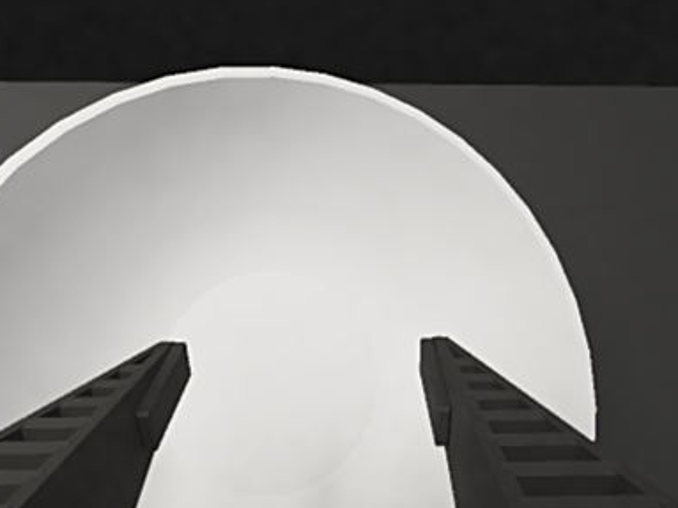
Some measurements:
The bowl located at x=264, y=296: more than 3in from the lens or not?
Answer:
Yes.
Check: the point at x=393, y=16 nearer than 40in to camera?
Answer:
Yes.
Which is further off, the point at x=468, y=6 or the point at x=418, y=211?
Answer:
The point at x=468, y=6.
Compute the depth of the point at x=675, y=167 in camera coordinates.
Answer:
Approximately 9.5in.
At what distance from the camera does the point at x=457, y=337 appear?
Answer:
Approximately 7.0in.
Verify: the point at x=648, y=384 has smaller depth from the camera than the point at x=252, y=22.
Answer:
Yes.
